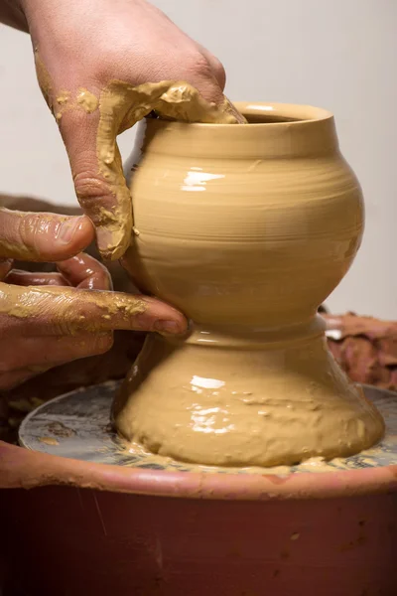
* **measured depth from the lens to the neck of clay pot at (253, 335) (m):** 0.798
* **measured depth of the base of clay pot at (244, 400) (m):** 0.788
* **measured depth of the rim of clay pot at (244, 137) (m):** 0.768
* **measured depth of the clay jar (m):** 0.780
